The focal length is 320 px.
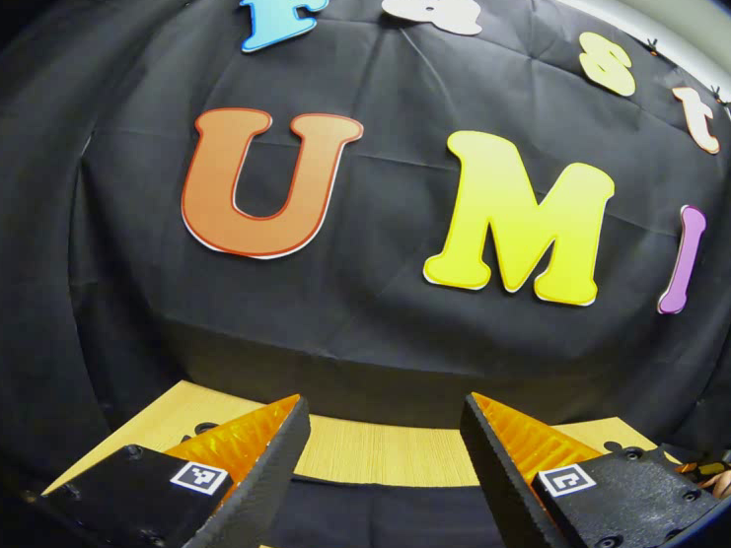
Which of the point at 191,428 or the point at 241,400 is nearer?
the point at 191,428

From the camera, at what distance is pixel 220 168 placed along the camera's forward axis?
0.458m

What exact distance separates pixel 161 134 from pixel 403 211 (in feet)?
1.606

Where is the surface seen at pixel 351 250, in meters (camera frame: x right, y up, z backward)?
(-0.021, 0.039, -0.466)

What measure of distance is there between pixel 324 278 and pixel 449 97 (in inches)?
16.23

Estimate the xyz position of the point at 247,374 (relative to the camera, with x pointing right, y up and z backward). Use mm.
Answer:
(-214, -200, -504)

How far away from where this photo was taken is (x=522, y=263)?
45.8cm

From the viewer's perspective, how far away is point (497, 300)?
1.531ft

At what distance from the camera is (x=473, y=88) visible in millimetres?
446

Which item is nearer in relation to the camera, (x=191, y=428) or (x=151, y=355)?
(x=191, y=428)

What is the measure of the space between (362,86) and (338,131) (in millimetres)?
116

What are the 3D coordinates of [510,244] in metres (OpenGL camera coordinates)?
(0.230, 0.053, -0.458)

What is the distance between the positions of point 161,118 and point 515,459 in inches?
27.71

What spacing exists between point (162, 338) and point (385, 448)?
46.8 cm

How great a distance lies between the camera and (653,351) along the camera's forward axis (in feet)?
1.625

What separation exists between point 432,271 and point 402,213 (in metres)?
0.110

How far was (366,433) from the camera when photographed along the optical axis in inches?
19.99

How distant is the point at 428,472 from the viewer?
41.1cm

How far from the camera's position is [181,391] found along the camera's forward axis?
0.489 meters

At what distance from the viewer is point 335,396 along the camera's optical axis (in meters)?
0.514
